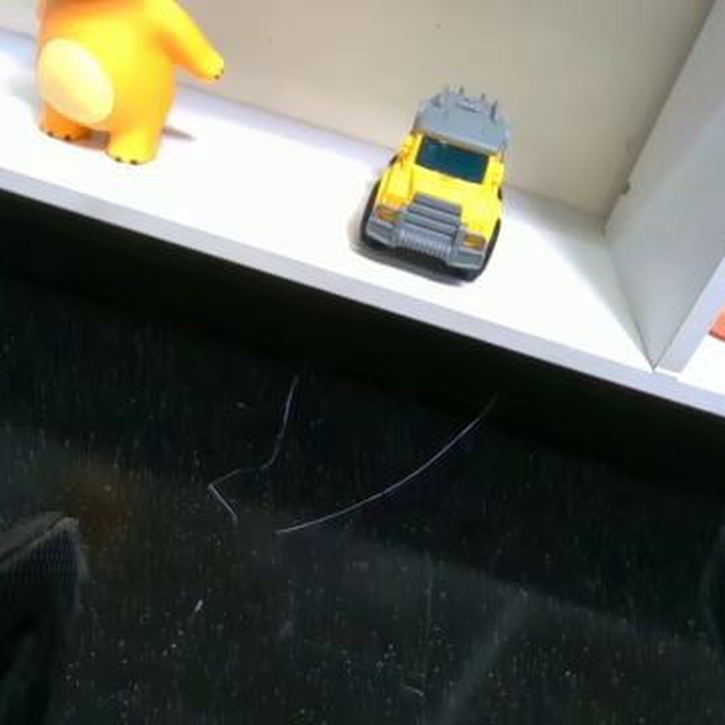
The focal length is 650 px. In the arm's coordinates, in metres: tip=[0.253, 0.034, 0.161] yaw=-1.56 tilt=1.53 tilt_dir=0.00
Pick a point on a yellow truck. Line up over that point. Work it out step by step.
Yellow truck: pixel (444, 184)
Spot straight below the gripper: below the picture
Error right in the picture ~ 0.023 m
Error up in the picture ~ 0.230 m
Picture right, in the arm's axes = (cos(yaw), sin(yaw)) = (cos(-1.56), sin(-1.56)) = (0.011, -1.000)
Picture up, in the arm's axes = (-sin(yaw), cos(yaw)) = (1.000, 0.011)
Move = error right * picture right + error up * picture up = 0.023 * (0.011, -1.000) + 0.230 * (1.000, 0.011) = (0.230, -0.020) m
Goal = tip + move = (0.253, 0.034) + (0.230, -0.020) = (0.483, 0.014) m
Distance to move = sqrt(0.230**2 + (-0.020)**2) = 0.231 m
Lined up before moving (within 0.02 m)? 0.231 >= 0.02, so no
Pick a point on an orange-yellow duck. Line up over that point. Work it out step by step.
Orange-yellow duck: pixel (109, 71)
Spot straight below the gripper: below the picture
Error right in the picture ~ -0.140 m
Error up in the picture ~ 0.259 m
Picture right, in the arm's axes = (cos(yaw), sin(yaw)) = (cos(-1.56), sin(-1.56)) = (0.011, -1.000)
Picture up, in the arm's axes = (-sin(yaw), cos(yaw)) = (1.000, 0.011)
Move = error right * picture right + error up * picture up = -0.140 * (0.011, -1.000) + 0.259 * (1.000, 0.011) = (0.257, 0.143) m
Goal = tip + move = (0.253, 0.034) + (0.257, 0.143) = (0.510, 0.177) m
Distance to move = sqrt(0.257**2 + 0.143**2) = 0.294 m
Lined up before moving (within 0.02 m)? 0.294 >= 0.02, so no
